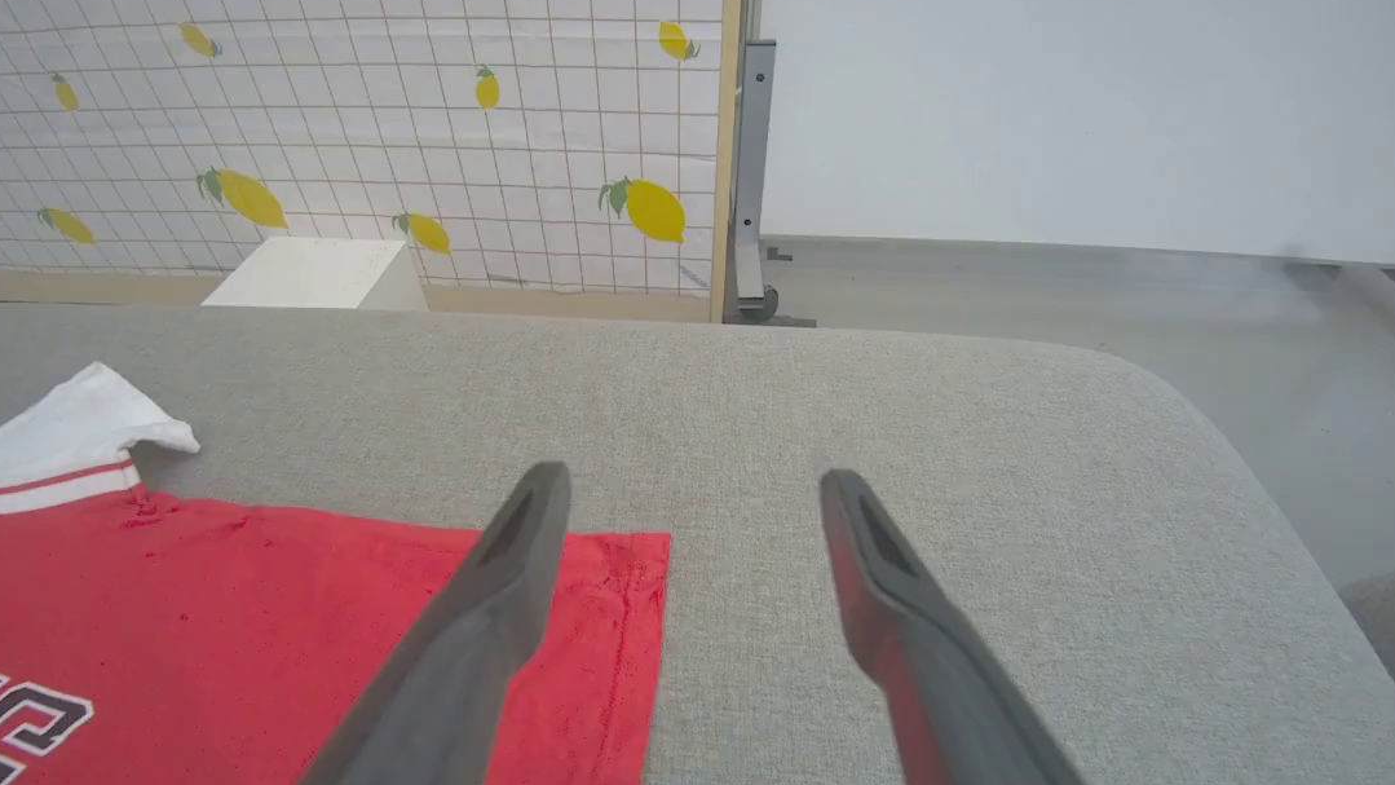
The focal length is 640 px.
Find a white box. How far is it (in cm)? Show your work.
Pixel: (308, 274)
Edges: (234, 270), (416, 275)
Apparent size = sqrt((416 - 234)**2 + (275 - 270)**2) = 182 px
Physical size ~ 25.3 cm
Depth = focal length * physical size / apparent size = 640 * 25.3 / 182 = 89.0 cm
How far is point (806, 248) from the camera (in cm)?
112.2
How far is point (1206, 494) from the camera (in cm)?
34.1
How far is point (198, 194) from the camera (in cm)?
92.3
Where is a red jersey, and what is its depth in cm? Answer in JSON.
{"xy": [229, 582], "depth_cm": 28.3}
